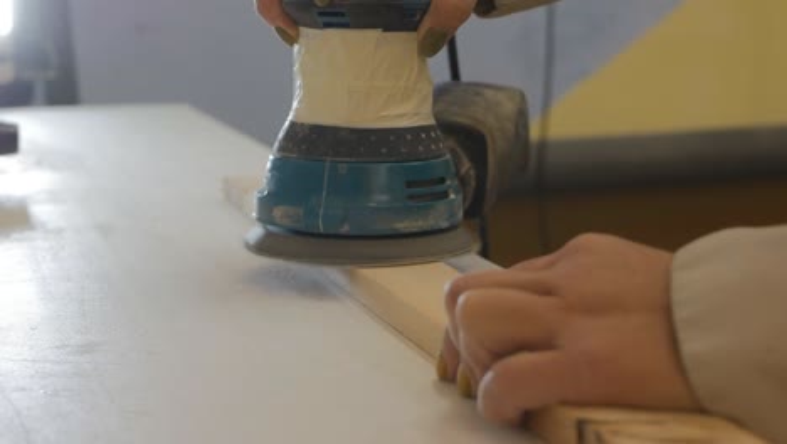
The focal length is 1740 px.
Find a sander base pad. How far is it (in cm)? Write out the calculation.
Location: (359, 248)
Opposite edges: (246, 246), (476, 249)
Apparent size = sqrt((476 - 246)^2 + (249 - 246)^2) = 230 px
True size: about 12.4 cm
Depth = focal length * true size / apparent size = 1740 * 12.4 / 230 = 93.8 cm
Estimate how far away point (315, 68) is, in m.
0.93
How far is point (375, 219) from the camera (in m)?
0.92
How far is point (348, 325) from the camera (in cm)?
86.7
